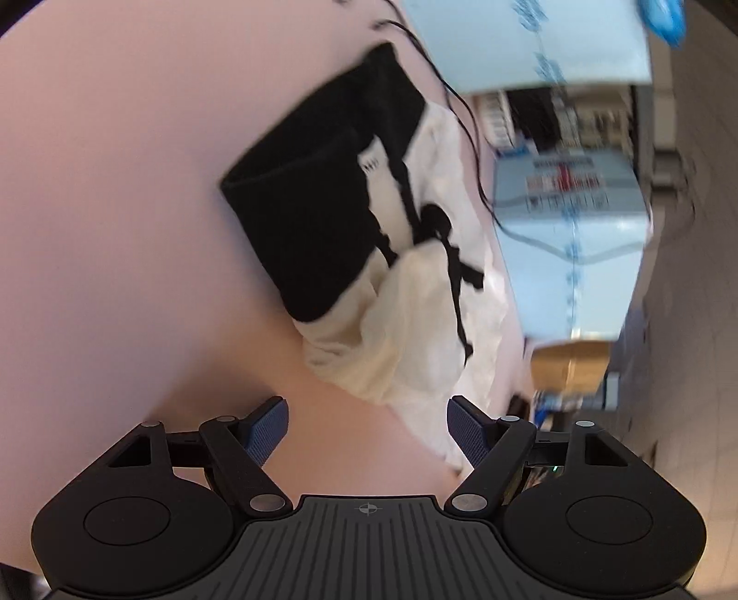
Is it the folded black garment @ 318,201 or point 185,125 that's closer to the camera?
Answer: point 185,125
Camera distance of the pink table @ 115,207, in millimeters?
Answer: about 90 mm
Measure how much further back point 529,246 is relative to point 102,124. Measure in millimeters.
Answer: about 488 mm
